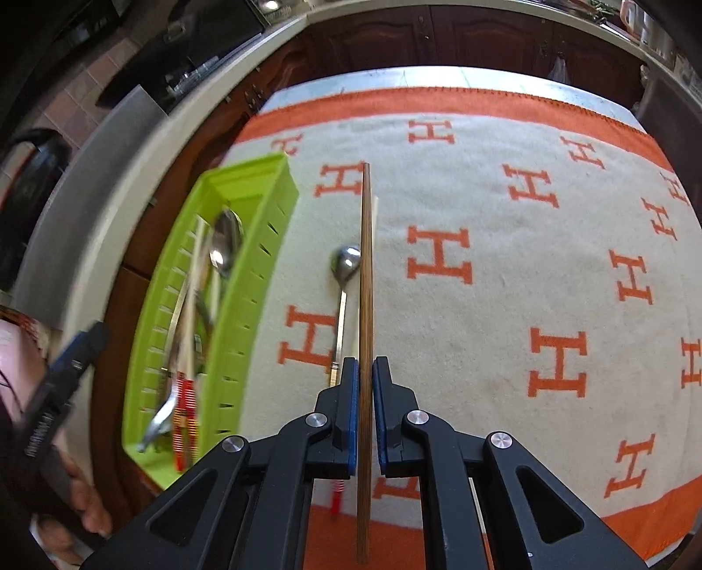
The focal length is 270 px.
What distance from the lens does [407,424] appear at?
2.95 inches

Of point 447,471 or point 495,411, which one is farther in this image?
point 495,411

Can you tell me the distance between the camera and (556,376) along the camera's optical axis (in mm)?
138

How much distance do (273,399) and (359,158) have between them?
231 mm

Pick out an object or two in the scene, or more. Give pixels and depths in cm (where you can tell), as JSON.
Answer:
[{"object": "orange-lettered cloth", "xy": [504, 280], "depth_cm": 16.9}, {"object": "green tray", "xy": [259, 280], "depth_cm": 20.0}, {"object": "brown chopstick", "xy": [365, 280]}]

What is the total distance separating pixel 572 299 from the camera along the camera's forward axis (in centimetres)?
15.1

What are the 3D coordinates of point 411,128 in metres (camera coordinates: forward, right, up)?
(0.242, 0.051, 0.184)

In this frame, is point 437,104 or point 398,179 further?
point 437,104

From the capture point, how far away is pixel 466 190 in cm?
20.0

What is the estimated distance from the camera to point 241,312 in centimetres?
18.1

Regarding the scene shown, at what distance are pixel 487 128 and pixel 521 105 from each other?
8.9cm

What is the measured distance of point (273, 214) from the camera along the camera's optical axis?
20.5 cm

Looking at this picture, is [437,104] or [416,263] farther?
[437,104]

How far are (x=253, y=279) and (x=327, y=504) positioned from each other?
174 mm

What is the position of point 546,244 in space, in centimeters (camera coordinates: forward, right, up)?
(16.8, 14.0, 4.4)

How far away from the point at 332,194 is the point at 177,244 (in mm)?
164

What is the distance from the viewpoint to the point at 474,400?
0.490 feet

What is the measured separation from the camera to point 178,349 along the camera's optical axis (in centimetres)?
20.3
